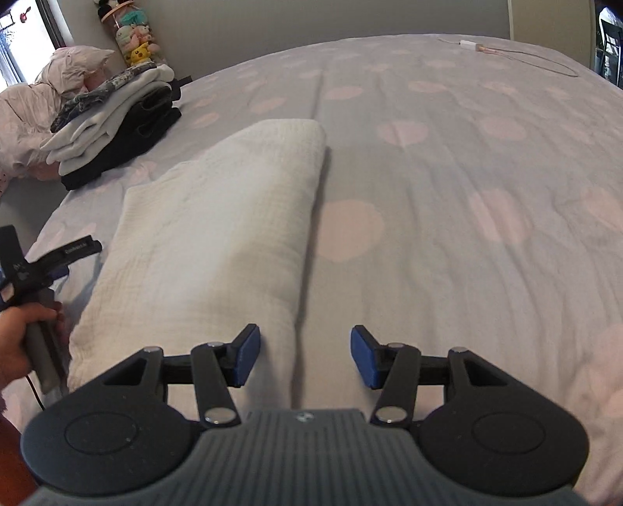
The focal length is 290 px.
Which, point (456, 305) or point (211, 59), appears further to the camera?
point (211, 59)

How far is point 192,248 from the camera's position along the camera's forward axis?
0.229m

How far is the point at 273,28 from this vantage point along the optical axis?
1.462m

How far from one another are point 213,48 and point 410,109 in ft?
6.444

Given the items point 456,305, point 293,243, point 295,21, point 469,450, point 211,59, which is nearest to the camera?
point 469,450

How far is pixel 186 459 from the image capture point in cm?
4.3

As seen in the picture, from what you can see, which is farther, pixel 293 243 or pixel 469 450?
pixel 293 243

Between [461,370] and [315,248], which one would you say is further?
[315,248]

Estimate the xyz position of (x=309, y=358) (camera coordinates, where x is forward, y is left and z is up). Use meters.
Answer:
(0.195, -0.002, -0.065)

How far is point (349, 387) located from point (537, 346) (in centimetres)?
13.6

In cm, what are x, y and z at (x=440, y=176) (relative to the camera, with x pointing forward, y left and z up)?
(27.1, -13.8, 8.9)

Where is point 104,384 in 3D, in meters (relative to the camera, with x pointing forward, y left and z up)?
(0.064, 0.057, -0.034)

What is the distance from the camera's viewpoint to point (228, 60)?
1681 mm

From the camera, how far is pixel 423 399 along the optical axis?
147 mm

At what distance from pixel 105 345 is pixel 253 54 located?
2.088m

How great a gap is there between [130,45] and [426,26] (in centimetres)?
200.2

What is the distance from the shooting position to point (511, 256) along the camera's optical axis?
0.195 metres

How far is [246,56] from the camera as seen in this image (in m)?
1.644

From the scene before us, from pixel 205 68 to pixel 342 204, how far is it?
2161 mm

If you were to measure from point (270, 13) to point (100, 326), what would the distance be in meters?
2.042

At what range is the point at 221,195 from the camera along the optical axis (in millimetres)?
264

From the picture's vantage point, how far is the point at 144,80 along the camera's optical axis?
52.9 centimetres

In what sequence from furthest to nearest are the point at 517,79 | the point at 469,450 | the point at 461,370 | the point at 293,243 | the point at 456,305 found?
1. the point at 517,79
2. the point at 293,243
3. the point at 456,305
4. the point at 461,370
5. the point at 469,450
